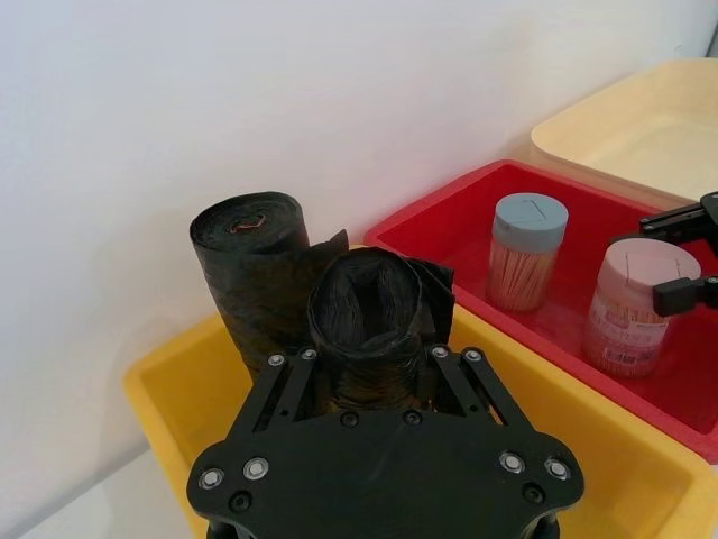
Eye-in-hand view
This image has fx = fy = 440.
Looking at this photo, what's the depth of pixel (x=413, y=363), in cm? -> approx. 14.7 centimetres
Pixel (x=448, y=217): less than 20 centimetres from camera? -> no
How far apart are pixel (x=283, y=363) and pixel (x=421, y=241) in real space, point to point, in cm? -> approx. 24.0 centimetres
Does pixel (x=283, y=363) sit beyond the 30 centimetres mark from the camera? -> no
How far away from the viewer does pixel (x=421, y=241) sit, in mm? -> approx. 371 millimetres
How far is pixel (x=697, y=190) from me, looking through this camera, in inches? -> approx. 18.8 inches
